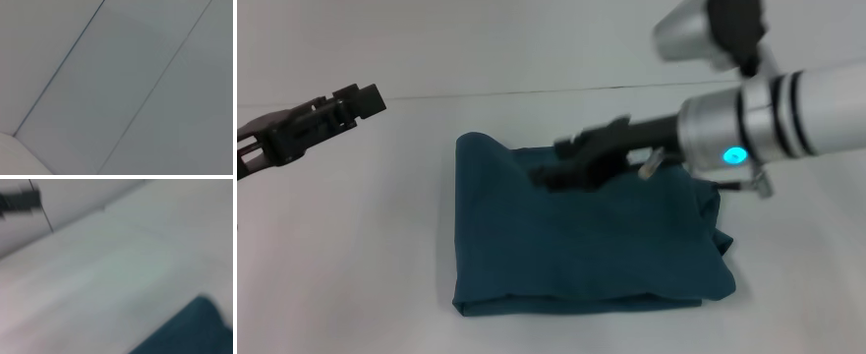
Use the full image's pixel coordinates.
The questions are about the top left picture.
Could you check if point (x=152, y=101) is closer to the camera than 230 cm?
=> Yes.
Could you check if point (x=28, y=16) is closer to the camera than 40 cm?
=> No.
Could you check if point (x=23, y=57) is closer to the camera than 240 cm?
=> Yes.
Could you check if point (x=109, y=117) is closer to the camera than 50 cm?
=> No.
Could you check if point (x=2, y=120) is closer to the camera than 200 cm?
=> Yes.
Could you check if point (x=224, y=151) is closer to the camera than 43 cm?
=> No.
